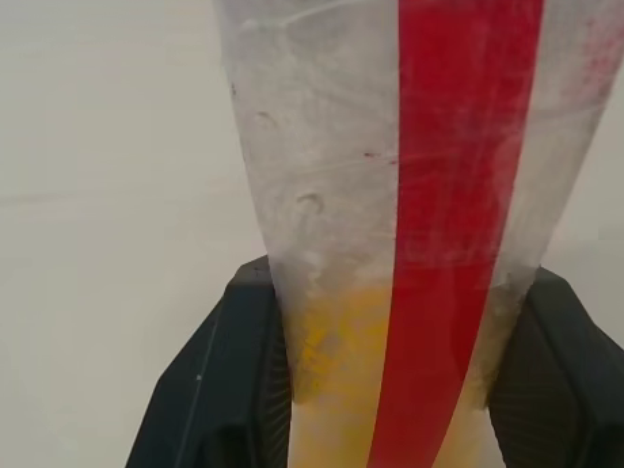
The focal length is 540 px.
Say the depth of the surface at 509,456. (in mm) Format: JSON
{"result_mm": 76}

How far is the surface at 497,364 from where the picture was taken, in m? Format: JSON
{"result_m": 0.076}

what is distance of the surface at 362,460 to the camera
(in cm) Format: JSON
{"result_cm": 8.8}

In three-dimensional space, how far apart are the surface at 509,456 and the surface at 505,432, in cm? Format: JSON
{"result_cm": 0.3}

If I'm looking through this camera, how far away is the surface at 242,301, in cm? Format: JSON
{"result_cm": 7.3}

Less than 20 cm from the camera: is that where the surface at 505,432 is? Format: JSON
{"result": true}

